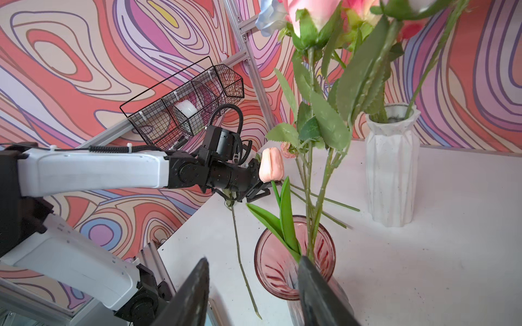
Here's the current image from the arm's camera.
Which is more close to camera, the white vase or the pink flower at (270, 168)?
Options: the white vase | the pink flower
the pink flower
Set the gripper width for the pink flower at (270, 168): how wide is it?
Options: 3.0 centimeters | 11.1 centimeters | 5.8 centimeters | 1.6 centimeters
3.0 centimeters
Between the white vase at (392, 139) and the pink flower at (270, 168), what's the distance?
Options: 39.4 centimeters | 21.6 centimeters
21.6 centimeters
